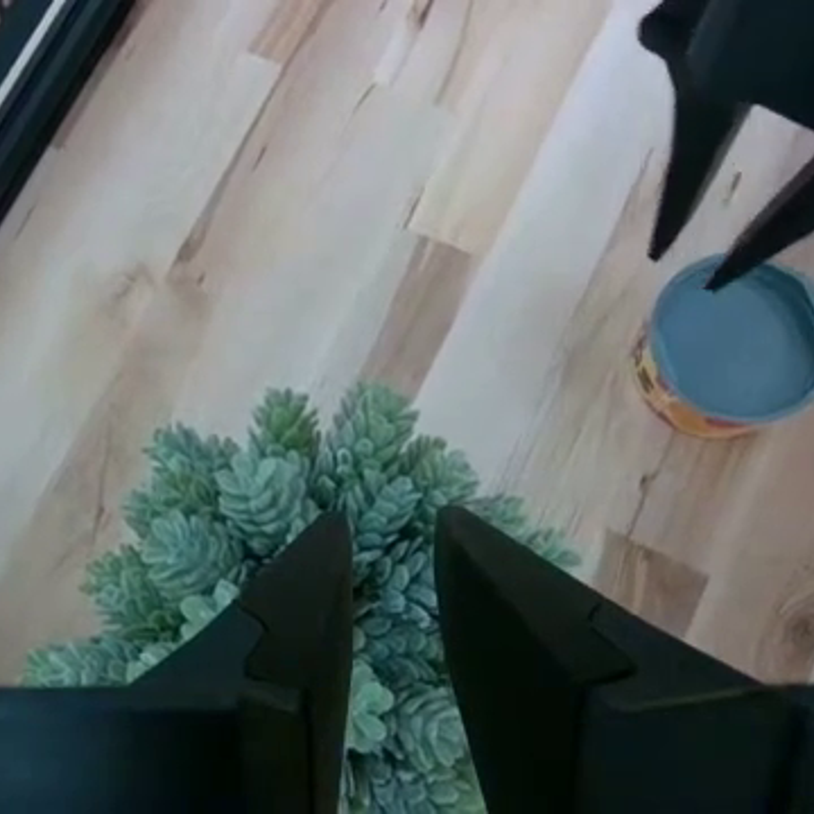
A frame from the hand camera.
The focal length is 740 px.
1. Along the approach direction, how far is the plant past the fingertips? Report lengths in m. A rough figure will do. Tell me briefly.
I'd say 0.06 m.
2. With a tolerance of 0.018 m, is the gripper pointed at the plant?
No.
